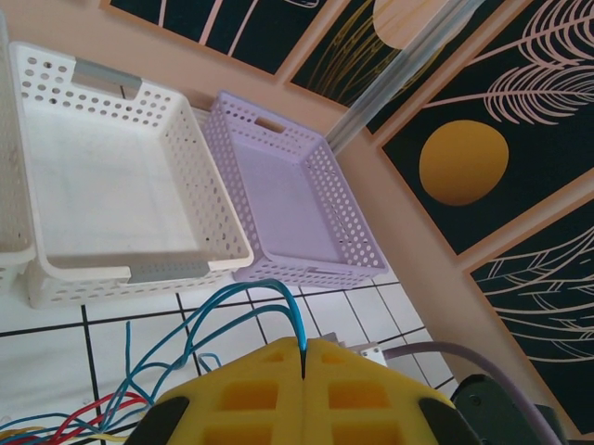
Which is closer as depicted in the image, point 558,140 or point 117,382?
point 117,382

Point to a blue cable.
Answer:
(295, 313)

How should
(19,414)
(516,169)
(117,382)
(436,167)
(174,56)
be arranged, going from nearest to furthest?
(19,414) → (117,382) → (174,56) → (516,169) → (436,167)

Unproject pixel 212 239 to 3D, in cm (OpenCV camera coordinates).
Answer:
(-10.6, 1.9, 46.8)

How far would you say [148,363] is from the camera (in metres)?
0.36

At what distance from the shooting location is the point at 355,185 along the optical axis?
92.8 centimetres

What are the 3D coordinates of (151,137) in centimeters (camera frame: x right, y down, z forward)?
(-21.5, -13.1, 54.9)

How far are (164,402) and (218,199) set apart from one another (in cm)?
41.1

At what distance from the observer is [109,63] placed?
1.843 feet

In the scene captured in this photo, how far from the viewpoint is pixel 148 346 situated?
0.37m

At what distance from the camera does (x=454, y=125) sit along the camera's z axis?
0.77 m

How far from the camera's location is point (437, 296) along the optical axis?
773 mm

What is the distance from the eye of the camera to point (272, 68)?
0.70 metres

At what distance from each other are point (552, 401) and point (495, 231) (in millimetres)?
309

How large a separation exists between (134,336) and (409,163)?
26.63 inches

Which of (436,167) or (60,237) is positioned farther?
(436,167)

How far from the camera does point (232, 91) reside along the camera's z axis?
70.7 cm

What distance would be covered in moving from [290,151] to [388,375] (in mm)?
714
